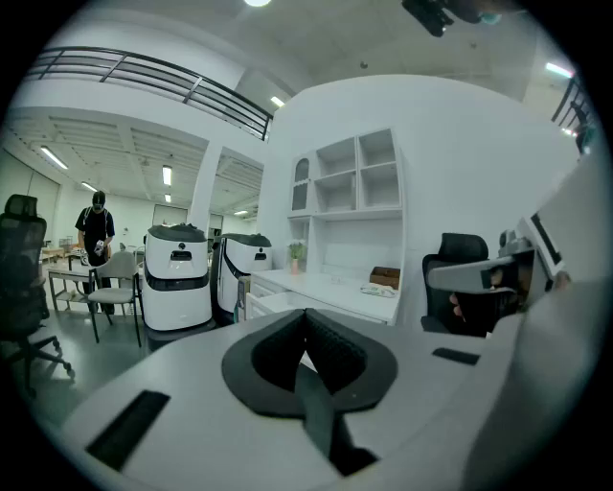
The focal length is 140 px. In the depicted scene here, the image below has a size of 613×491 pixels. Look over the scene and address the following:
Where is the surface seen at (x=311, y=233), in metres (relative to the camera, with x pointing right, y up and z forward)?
(0.053, 0.080, 1.211)

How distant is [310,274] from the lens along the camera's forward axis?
1.22 m

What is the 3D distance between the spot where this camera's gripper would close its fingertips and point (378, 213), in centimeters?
96.8

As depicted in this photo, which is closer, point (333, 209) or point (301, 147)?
point (333, 209)

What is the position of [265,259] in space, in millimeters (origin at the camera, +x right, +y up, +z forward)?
(-451, -187, 1600)

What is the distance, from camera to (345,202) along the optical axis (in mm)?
1254

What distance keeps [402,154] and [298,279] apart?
130.3 centimetres

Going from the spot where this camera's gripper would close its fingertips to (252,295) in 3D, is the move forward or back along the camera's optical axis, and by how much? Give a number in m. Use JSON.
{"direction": "forward", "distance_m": 0.545}

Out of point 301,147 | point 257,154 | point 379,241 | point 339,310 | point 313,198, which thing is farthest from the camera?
point 257,154

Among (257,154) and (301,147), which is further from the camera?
(257,154)

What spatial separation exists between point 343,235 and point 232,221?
512.2 cm

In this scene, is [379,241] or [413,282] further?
[379,241]

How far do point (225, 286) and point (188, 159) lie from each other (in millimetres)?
2700

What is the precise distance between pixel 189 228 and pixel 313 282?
42.59 inches

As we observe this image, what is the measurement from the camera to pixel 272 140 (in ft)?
7.18

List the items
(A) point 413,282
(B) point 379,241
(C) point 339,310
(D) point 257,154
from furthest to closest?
(D) point 257,154, (B) point 379,241, (A) point 413,282, (C) point 339,310

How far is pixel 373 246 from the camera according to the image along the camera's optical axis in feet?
3.56

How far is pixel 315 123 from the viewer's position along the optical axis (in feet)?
5.13

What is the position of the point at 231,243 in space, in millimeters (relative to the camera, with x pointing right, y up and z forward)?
(-777, -2, 1417)

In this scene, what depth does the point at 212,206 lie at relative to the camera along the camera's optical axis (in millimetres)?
4700

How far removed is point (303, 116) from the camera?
173.3 cm

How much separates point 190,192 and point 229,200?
1343 mm

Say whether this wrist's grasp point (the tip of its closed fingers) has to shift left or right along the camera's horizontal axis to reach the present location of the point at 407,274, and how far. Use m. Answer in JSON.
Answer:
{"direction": "right", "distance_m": 0.728}

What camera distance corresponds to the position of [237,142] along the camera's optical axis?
1.84 metres

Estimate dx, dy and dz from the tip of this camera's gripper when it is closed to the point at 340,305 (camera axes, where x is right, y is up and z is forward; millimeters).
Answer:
(147, -223, 490)

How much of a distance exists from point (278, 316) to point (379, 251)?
1.12m

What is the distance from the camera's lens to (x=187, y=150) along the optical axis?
1.89 metres
